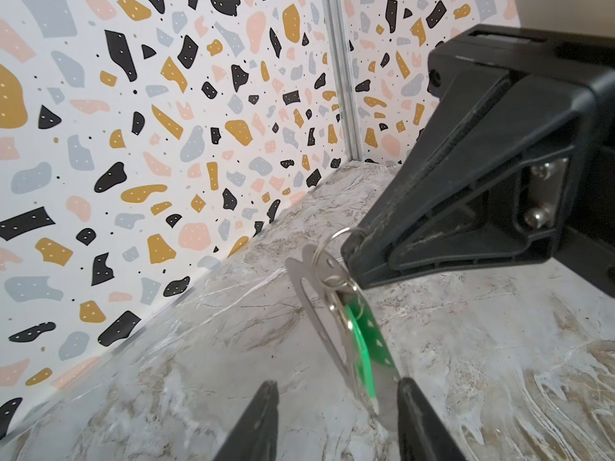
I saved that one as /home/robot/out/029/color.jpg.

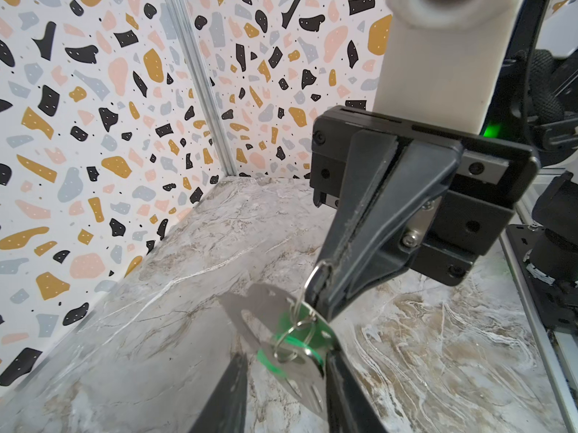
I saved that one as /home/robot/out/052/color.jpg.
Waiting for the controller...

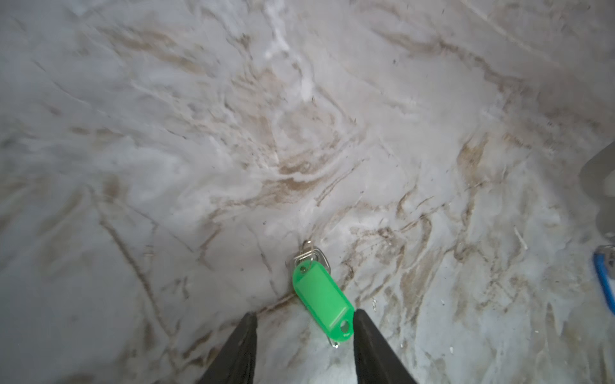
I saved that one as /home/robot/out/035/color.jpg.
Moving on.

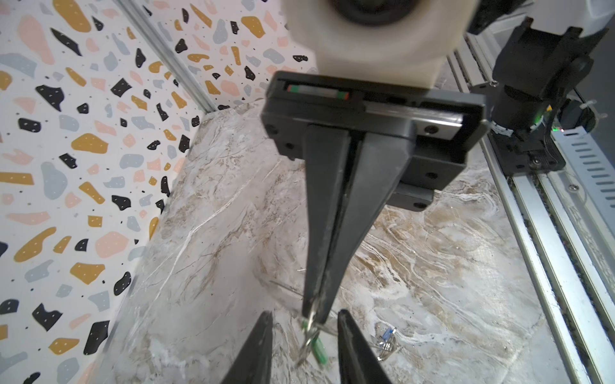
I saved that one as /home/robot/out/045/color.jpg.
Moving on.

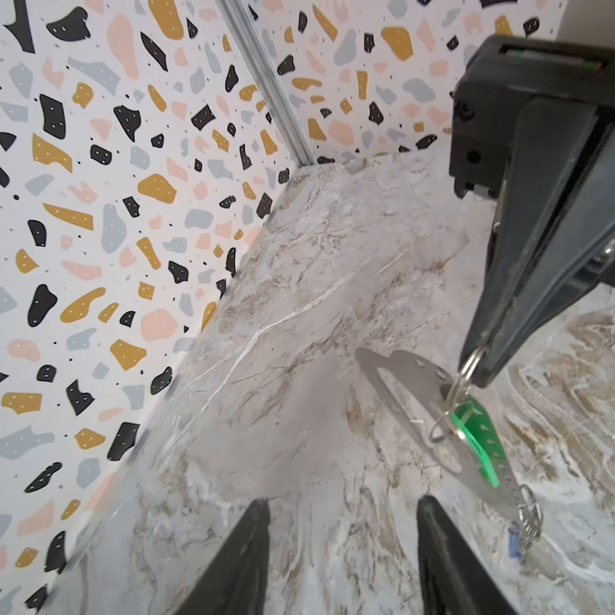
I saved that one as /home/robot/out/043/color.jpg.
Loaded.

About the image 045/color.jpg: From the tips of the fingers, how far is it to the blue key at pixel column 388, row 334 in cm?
25.8 cm
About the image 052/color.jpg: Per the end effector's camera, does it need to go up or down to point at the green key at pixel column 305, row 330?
up
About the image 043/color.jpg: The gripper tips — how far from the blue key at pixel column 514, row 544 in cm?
27.7 cm
